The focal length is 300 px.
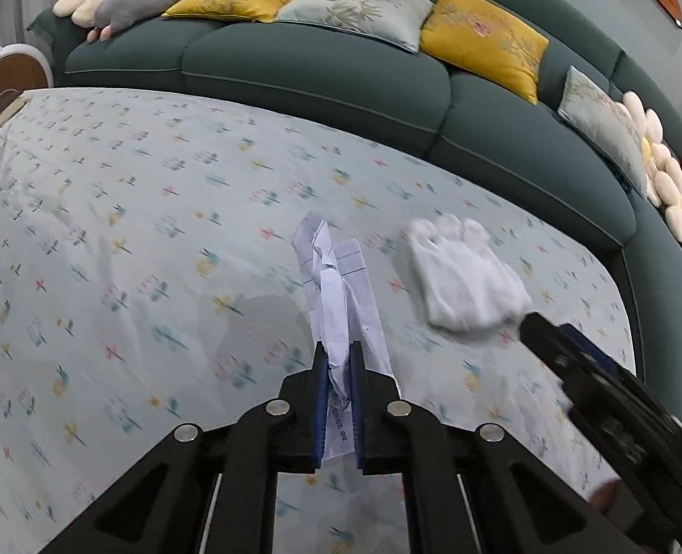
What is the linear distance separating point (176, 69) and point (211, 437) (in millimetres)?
887

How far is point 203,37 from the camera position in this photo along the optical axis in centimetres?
56.1

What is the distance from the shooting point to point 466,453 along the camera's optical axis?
59 mm

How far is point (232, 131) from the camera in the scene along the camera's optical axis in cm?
26.1

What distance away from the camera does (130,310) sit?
0.513 feet

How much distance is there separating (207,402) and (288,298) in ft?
0.265

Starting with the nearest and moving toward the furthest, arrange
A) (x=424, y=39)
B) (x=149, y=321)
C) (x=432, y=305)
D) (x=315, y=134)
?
1. (x=149, y=321)
2. (x=432, y=305)
3. (x=315, y=134)
4. (x=424, y=39)

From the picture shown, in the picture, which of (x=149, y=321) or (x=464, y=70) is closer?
(x=149, y=321)

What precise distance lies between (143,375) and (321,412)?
12.9cm

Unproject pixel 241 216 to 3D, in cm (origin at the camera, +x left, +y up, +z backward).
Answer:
(7.3, 4.4, -21.1)

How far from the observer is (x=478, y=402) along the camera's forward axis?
0.173m

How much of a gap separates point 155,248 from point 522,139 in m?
0.746

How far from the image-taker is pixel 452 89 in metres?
0.604

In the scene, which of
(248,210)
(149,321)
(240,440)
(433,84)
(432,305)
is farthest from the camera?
(433,84)

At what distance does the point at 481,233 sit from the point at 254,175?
0.659 feet

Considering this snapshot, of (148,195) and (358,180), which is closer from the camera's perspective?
(148,195)

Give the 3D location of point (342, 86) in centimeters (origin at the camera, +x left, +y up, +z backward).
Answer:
(-0.3, 42.0, -56.8)

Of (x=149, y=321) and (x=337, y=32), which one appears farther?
(x=337, y=32)

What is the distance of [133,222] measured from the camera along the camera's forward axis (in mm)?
188

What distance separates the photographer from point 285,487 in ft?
0.422

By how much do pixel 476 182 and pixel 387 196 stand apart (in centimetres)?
52.1

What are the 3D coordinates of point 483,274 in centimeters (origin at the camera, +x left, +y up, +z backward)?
(-10.2, 0.1, -19.9)

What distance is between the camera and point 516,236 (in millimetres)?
267
